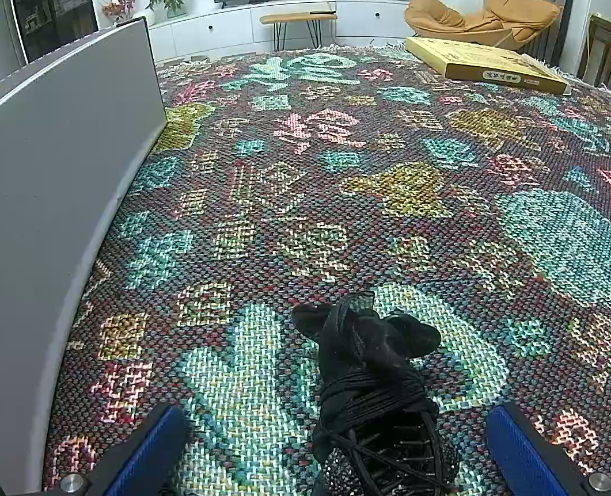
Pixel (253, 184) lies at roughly 19.7 cm from the camera.
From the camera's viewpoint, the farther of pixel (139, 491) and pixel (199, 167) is pixel (199, 167).
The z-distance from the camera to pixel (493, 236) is 15.7 cm.
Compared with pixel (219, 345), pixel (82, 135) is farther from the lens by 2.6 cm.
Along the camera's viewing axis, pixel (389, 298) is 13.6 cm out.
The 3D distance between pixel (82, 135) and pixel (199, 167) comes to 8.1 cm.
